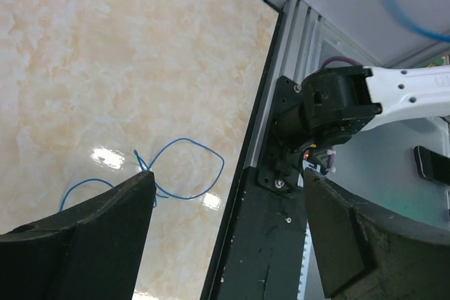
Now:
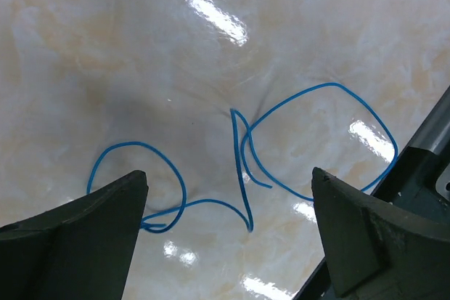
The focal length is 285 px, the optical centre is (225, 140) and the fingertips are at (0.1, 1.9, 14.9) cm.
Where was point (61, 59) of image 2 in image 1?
[42, 147]
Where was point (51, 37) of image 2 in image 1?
[37, 138]
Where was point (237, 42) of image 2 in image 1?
[132, 128]
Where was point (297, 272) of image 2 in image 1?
[202, 254]
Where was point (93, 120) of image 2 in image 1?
[60, 176]
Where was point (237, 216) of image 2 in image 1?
[153, 221]
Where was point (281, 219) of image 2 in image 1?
[181, 219]
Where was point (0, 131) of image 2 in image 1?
[5, 190]
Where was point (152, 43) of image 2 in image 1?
[89, 134]
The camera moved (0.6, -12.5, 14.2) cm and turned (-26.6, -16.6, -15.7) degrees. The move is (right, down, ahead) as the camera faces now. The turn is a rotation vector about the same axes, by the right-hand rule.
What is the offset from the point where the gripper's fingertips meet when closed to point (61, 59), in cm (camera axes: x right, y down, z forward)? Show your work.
Same point in image 1: (42, 147)
Lens distortion: small
Corrected for the turn = (42, 147) rotated by (26.6, 16.6, 15.7) degrees = (150, -26)
Parallax in x = 150 − 61 = 89 px
Pixels from centre = 150 − 225 = -75 px
Depth = (focal length × move right − pixels from centre × move ahead) / parallax = (285 × 0.6 − (-75) × 14.2) / 89 = (171 − (-1065)) / 89 = 1236 / 89 = 13.9 cm
Right of the camera ≈ -8.2 cm
Down from the camera ≈ -4.0 cm
Offset = (right, down, depth) − fingertips = (-8.2, -4.0, 13.9) − (0.1, 1.9, 14.9) = (-8.3, -5.9, -1.0) cm
Between the fingers? no
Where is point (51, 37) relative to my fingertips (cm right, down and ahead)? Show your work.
Same point in image 1: (37, 138)
Lens distortion: small
Corrected for the turn = (37, 138) rotated by (26.6, 16.6, 15.7) degrees = (146, -37)
Parallax in x = 146 − 51 = 95 px
Pixels from centre = 146 − 225 = -79 px
Depth = (focal length × move right − pixels from centre × move ahead) / parallax = (285 × 0.6 − (-79) × 14.2) / 95 = (171 − (-1121.8)) / 95 = 1292.8 / 95 = 13.6 cm
Right of the camera = (x − centre x) × depth / focal length = (51 − 225) × 13.6 / 285 = -8.3 cm
Down from the camera = (y − centre y) × depth / focal length = (37 − 140) × 13.6 / 285 = -4.9 cm
Offset = (right, down, depth) − fingertips = (-8.3, -4.9, 13.6) − (0.1, 1.9, 14.9) = (-8.4, -6.8, -1.3) cm
Between the fingers? no
